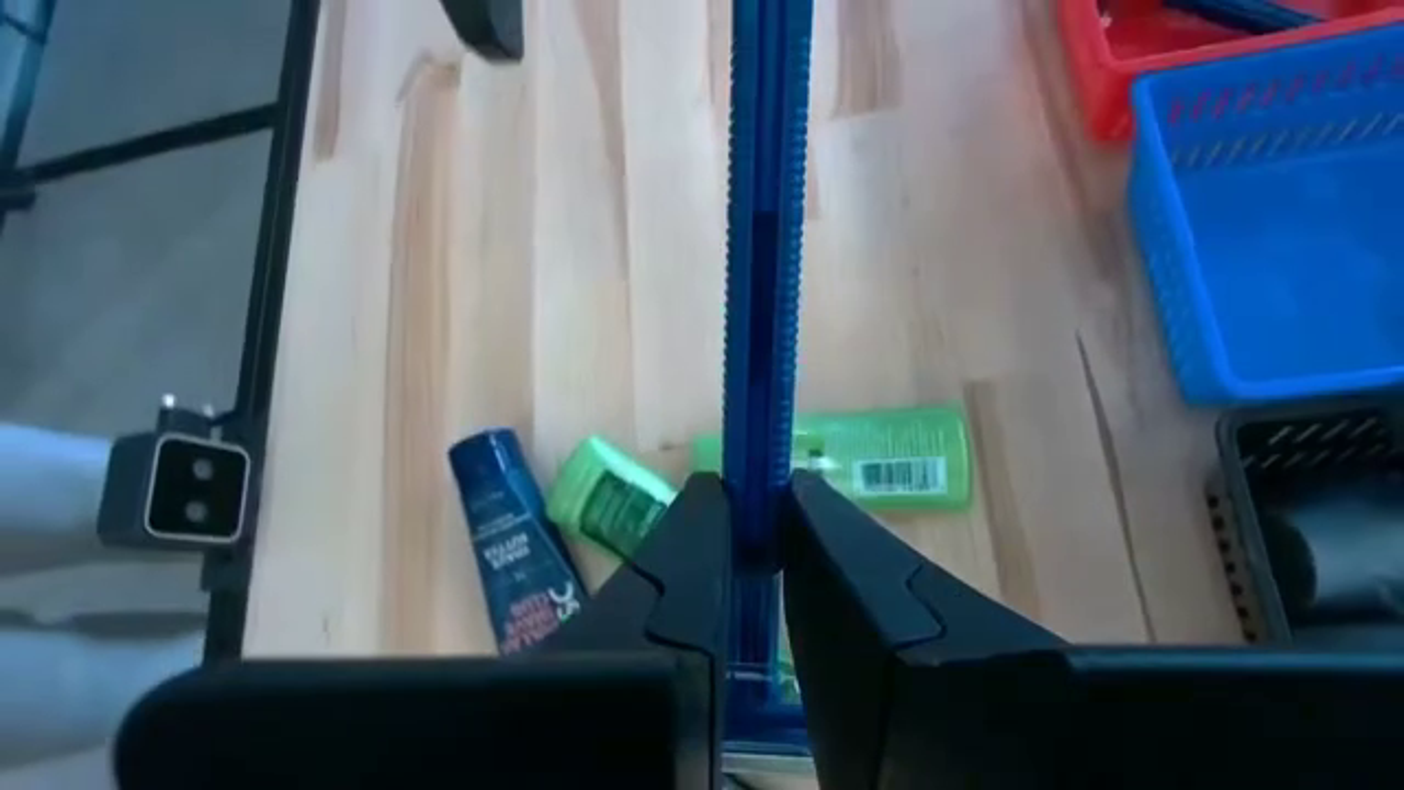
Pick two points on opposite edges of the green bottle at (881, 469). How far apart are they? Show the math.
True size ≈ 3.4 cm
Edges: (879, 411), (883, 507)
Size in the image = √((883 - 879)² + (507 - 411)²) = 96 px
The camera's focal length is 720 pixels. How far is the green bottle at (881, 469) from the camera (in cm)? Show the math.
Depth = focal length × true size / size in the image = 720 × 3.4 / 96 = 25.5 cm
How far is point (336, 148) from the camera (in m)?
0.386
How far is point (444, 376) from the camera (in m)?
0.329
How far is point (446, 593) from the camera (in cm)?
29.9
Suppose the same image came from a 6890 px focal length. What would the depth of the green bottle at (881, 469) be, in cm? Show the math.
Depth = focal length × true size / size in the image = 6890 × 3.4 / 96 = 244.0 cm
